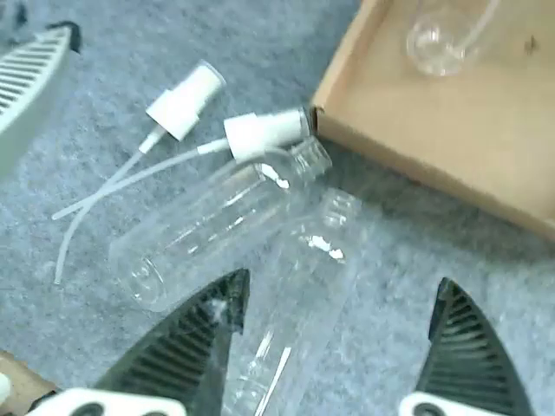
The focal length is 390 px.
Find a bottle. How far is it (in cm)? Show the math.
Pixel: (162, 260)
Edge pixels: (124, 287), (324, 150)
Span in pixels = sqrt((324 - 124)^2 + (287 - 150)^2) = 242 px
Real span ≈ 13.0 cm
Depth = focal length * real span / span in pixels = 390 * 13.0 / 242 = 21.0 cm
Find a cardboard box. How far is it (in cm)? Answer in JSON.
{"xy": [471, 134], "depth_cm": 20.0}
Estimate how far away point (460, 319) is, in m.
0.099
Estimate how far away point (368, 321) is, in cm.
19.9
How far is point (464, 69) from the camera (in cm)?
20.4
